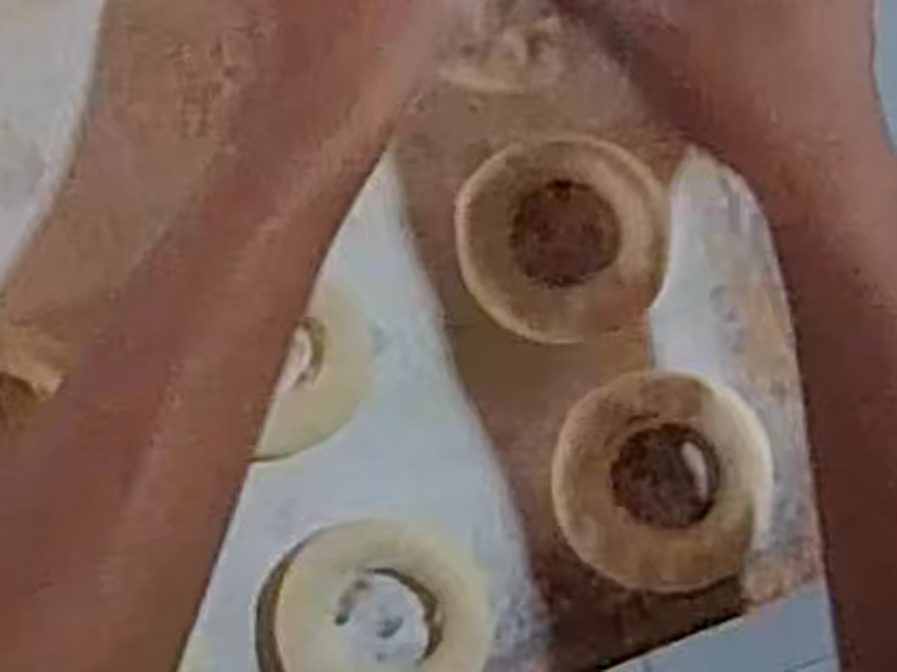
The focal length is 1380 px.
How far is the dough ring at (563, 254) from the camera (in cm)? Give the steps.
Edges: (453, 240), (672, 240)
Real size ≈ 7.6 cm
Size in the image = 672 - 453 = 219 px
Distance = focal length × real size / size in the image = 1380 × 7.6 / 219 = 47.9 cm
